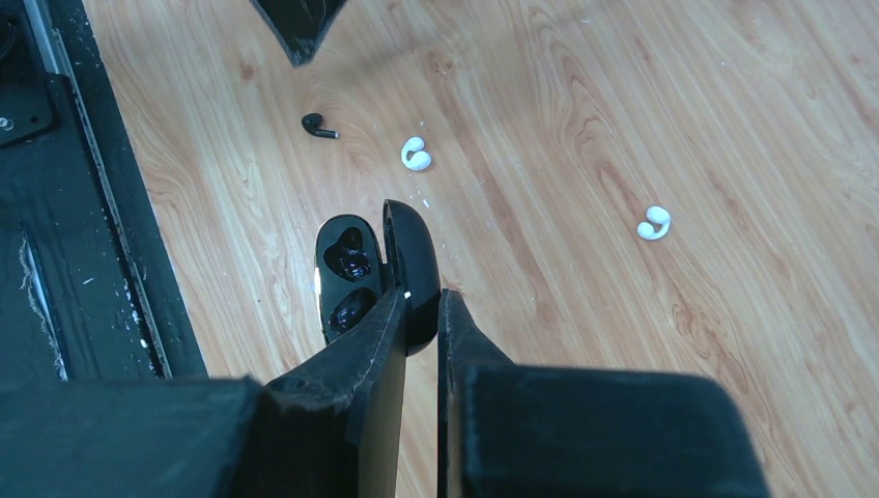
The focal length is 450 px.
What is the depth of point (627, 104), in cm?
38.2
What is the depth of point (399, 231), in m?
0.147
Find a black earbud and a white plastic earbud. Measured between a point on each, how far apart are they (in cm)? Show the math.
Black earbud: pixel (312, 119), depth ~ 37.8 cm
White plastic earbud: pixel (657, 215), depth ~ 35.5 cm
Offset in the image plane ~ 29.5 cm
Depth offset = 37.8 - 35.5 = 2.3 cm
Straight-line distance = sqrt(offset in the image plane**2 + depth offset**2) = sqrt(29.5**2 + 2.3**2) = 29.6 cm
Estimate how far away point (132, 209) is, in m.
0.372
